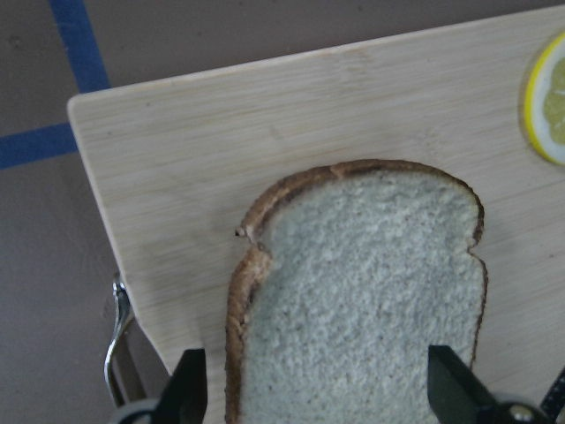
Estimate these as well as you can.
Query: What horizontal-and-vertical displacement aligns the gripper with the lemon slice at 544,101 (cm)?
Result: right by 9.5 centimetres; up by 10.4 centimetres
Query: What horizontal-and-vertical displacement aligns the gripper with the bread crust at 250,274 (cm)?
Result: left by 2.4 centimetres; up by 3.9 centimetres
Query: How far does the hand have to reach forward to get level with the lemon slice at 544,101 (cm)?
Result: approx. 1.7 centimetres
